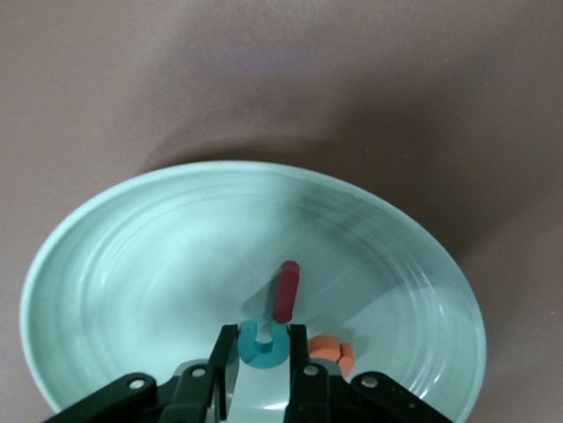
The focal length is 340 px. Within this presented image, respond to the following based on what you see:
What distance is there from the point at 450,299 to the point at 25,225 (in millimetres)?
184

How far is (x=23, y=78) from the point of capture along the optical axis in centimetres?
12.6

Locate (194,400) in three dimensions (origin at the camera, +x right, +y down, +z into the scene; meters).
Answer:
(-0.025, 0.052, 0.095)

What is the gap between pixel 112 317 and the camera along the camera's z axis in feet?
0.526

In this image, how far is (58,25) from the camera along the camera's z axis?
0.118 m

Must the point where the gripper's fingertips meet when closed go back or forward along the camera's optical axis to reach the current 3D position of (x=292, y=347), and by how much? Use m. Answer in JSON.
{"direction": "back", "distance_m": 0.027}

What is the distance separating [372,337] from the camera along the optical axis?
6.31 inches

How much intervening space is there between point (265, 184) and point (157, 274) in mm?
68

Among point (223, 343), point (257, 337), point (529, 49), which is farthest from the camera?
point (257, 337)

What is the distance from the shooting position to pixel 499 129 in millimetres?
126

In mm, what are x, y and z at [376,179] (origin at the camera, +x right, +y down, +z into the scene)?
(37, -14, 135)

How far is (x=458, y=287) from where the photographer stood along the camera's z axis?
0.417 ft

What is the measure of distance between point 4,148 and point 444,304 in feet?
0.621

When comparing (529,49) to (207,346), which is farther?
(207,346)

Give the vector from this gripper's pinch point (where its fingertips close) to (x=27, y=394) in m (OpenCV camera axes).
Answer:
(-0.138, 0.041, 0.032)

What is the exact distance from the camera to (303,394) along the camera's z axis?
10.0 cm

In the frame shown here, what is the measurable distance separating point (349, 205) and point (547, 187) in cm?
8.1

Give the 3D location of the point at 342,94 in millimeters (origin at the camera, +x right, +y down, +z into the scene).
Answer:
(21, -44, 123)

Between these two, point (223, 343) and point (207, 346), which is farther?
point (207, 346)

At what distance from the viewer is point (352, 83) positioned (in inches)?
4.78

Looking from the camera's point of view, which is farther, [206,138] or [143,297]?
[143,297]

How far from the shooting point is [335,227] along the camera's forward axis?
0.139 m

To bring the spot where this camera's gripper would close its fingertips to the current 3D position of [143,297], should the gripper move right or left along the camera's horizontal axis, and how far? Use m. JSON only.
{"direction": "left", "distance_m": 0.055}

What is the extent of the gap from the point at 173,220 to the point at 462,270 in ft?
0.416

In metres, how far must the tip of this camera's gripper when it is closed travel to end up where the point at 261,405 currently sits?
0.044

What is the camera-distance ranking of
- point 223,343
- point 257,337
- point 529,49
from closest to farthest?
1. point 529,49
2. point 223,343
3. point 257,337

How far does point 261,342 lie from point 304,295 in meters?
0.034
